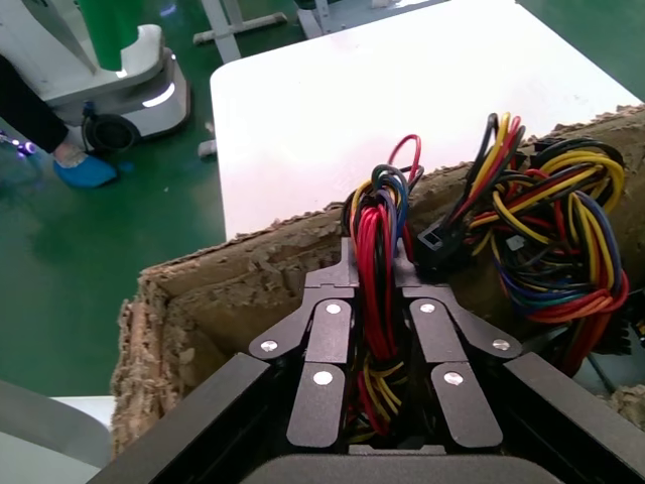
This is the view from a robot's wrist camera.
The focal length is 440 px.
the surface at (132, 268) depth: 136.4 cm
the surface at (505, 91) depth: 62.9 cm
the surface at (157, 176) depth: 161.7 cm
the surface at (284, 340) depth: 10.3 cm
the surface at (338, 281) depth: 13.0 cm
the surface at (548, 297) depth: 15.8 cm
